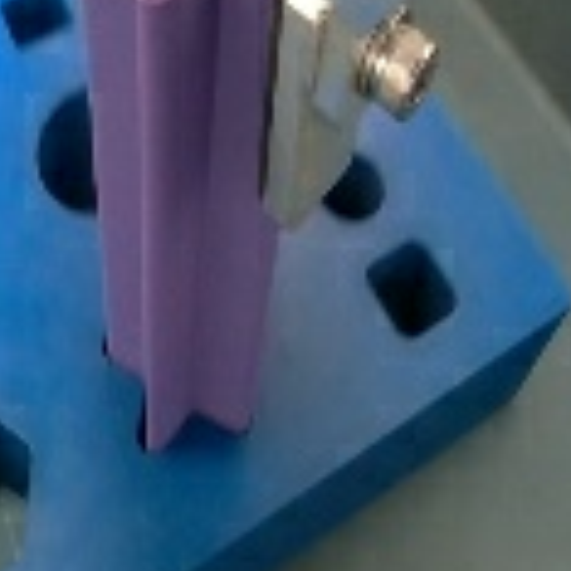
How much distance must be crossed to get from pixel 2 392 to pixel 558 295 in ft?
0.54

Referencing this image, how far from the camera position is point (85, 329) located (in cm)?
21.8

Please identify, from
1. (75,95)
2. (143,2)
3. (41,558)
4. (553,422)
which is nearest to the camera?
(143,2)

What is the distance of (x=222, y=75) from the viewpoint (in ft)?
0.43

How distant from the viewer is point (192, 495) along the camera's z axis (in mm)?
203

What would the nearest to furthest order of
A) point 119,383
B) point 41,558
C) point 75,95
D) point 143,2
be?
1. point 143,2
2. point 41,558
3. point 119,383
4. point 75,95

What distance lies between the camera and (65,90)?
25.3cm

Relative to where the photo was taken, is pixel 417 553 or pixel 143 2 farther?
pixel 417 553

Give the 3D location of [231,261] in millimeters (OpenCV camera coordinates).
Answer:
(-12, -4, 160)

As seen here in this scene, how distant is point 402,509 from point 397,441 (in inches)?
1.52

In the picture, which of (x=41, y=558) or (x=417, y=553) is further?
(x=417, y=553)

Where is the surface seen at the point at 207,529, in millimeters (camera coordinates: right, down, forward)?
(-21, 48, 200)

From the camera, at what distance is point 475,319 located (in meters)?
0.24

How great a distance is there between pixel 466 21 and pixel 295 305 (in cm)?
17.7

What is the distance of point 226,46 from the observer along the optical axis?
0.13 m

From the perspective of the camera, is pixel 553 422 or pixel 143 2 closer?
pixel 143 2

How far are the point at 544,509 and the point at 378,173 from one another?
0.10 meters

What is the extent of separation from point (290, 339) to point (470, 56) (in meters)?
0.17

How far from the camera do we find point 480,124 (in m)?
0.33

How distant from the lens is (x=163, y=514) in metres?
0.20

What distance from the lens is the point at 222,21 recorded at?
126 millimetres

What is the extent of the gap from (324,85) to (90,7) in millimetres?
47

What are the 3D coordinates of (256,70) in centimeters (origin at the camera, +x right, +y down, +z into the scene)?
(-0.5, -2.7, 12.9)
